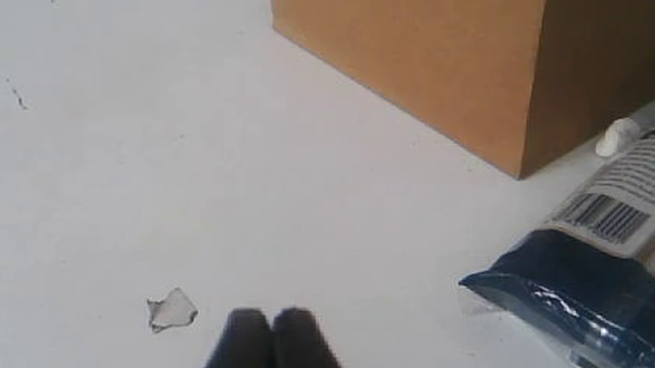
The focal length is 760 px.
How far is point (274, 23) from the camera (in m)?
0.488
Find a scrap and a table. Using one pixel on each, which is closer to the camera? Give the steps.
Scrap: at (172, 311), depth ≈ 32.1 cm
Table: at (0, 212), depth ≈ 38.7 cm
Compare the depths: 32.1 < 38.7
Closer: scrap
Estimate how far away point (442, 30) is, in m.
0.354
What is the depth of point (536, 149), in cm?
35.2
